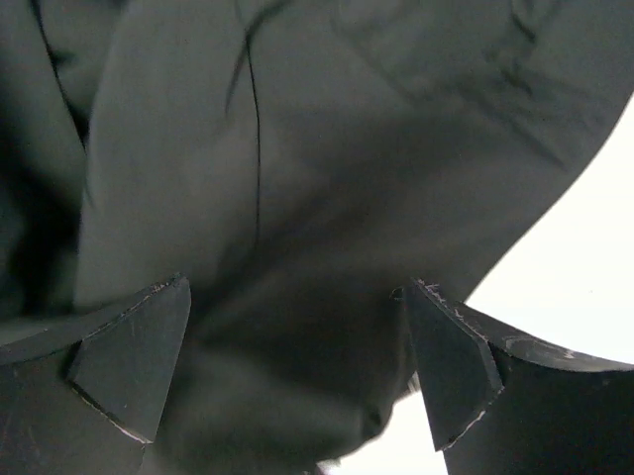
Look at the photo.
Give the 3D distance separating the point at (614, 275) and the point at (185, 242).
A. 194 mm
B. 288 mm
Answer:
B.
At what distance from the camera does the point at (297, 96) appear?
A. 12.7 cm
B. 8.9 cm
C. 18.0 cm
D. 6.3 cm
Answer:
C.
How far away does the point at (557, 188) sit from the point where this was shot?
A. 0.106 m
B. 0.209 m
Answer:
B.
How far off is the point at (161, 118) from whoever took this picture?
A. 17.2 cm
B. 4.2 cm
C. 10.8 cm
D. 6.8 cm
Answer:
A.
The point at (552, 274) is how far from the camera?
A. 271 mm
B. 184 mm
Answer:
A.
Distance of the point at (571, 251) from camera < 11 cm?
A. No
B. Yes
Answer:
A.
